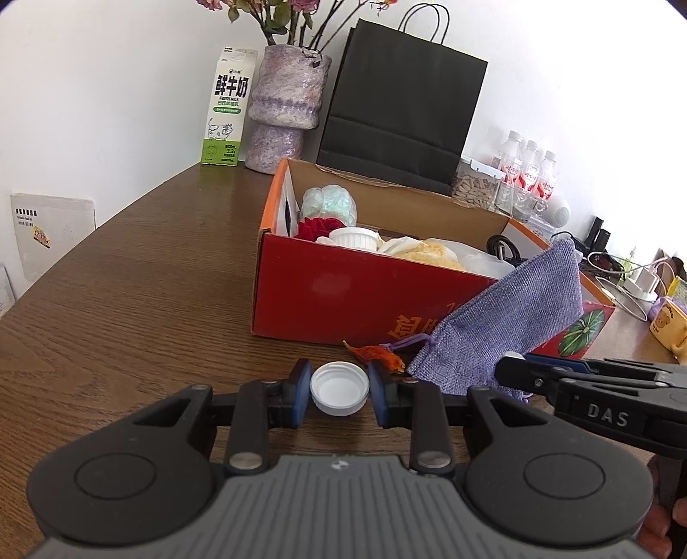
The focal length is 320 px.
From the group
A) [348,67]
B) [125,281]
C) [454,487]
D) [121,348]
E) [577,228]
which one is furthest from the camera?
[577,228]

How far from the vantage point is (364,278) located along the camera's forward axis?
0.581ft

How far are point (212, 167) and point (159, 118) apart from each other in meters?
0.239

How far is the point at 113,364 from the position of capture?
5.72 inches

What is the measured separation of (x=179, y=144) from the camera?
0.597 meters

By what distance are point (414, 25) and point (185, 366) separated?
0.698m

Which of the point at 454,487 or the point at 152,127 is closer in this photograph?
the point at 454,487

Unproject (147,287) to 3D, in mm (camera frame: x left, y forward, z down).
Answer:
(144, 208, 0)

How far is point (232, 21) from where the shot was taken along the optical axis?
18.16 inches

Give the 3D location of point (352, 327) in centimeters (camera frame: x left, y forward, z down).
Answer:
(-0.7, 19.8, 2.5)

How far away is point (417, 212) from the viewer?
0.397m

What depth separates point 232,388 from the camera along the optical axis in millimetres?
160

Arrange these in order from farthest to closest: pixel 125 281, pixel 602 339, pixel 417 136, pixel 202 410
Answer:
pixel 417 136, pixel 602 339, pixel 125 281, pixel 202 410

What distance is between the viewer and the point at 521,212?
0.564m

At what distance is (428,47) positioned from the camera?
1.452 ft

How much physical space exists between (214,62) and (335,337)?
642 mm

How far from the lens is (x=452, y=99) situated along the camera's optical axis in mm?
480

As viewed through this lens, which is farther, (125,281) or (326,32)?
(326,32)

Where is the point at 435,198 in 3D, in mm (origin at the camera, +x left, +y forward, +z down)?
(-121, 389, -115)

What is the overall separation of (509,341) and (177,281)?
0.255 metres

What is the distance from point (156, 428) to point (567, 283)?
23.0 cm

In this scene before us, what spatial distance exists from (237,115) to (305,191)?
28.0cm
